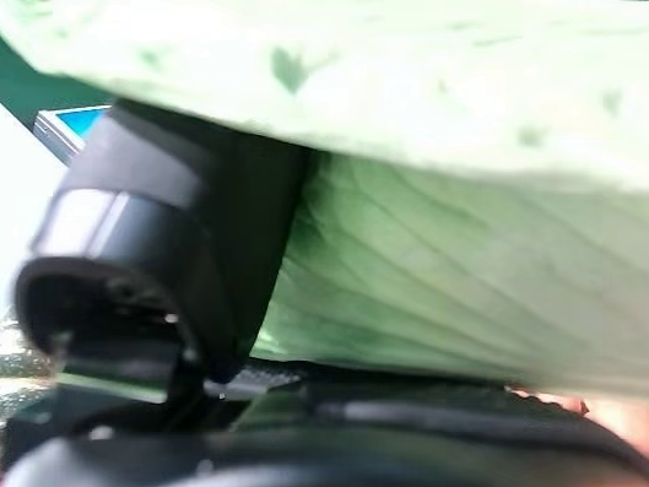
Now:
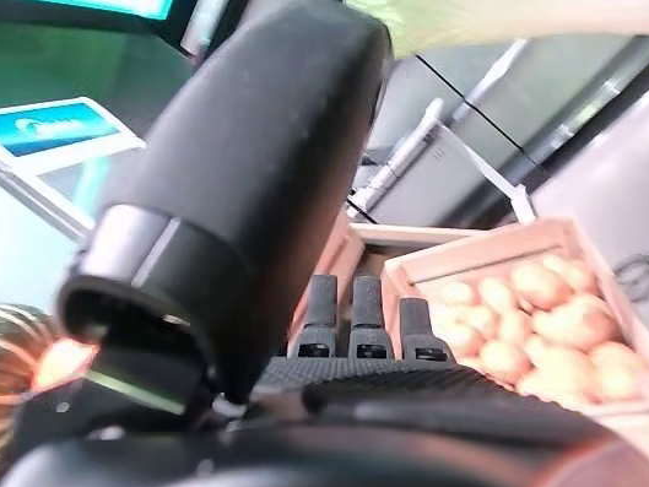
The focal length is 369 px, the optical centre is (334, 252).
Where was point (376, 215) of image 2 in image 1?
hidden
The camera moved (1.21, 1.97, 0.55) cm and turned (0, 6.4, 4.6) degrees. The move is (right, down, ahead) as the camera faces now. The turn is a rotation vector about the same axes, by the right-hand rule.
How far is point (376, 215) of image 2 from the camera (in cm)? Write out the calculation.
Match in image 1: hidden, so can't triangulate
Depth by eye ≈ 184.1 cm
